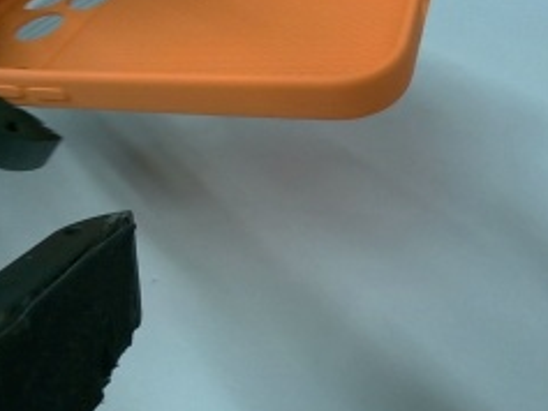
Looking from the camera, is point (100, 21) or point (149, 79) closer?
point (149, 79)

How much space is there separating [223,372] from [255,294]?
2.9 cm

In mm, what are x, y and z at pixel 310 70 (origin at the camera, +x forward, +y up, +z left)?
(124, 34, -9)

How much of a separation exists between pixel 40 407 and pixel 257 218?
140 mm

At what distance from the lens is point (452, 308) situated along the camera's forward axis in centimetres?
15.7

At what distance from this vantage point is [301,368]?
161mm

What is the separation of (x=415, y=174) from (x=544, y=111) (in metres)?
0.059

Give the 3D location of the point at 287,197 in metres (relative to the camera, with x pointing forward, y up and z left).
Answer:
(0.203, 0.003, -0.006)

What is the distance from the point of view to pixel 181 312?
187 mm

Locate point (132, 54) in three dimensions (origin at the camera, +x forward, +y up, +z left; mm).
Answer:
(150, 44, 40)

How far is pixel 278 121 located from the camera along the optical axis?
0.751 feet

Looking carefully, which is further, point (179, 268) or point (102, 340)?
point (179, 268)

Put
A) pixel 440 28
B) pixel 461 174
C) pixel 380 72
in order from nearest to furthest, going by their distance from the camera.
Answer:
1. pixel 380 72
2. pixel 461 174
3. pixel 440 28

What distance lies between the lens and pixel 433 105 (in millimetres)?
208

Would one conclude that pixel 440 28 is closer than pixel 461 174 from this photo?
No

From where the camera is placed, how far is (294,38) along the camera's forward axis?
13.4 cm

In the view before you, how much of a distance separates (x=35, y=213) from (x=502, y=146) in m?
0.205

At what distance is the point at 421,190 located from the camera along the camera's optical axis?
0.185 metres

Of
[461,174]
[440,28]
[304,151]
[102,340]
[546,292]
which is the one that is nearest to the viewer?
[102,340]

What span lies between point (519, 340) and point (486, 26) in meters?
0.153

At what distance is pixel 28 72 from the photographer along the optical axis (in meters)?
0.137

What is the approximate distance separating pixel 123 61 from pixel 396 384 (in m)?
0.124

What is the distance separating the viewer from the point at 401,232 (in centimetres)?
17.8
